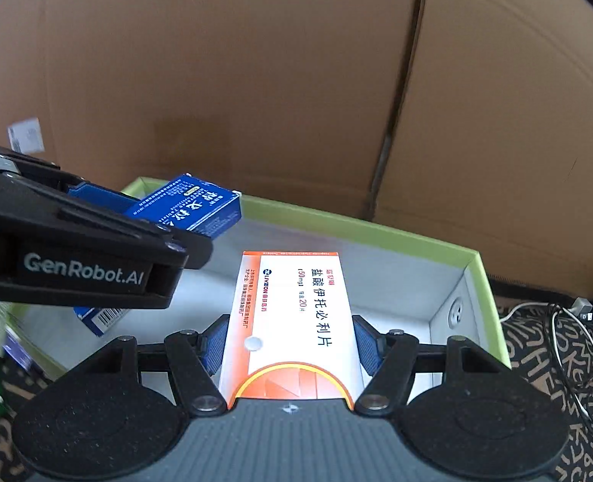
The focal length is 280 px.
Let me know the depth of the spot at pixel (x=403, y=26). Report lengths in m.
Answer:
Approximately 0.145 meters.
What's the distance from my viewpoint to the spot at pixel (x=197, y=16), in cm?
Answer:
Approximately 14.7 centimeters.
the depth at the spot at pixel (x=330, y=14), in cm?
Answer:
Approximately 14.6 centimeters.
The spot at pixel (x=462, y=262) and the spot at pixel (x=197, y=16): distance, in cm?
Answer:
Approximately 25.8 centimeters.
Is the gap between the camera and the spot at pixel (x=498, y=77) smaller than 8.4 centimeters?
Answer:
No.
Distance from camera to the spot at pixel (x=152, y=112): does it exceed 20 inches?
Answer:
No.
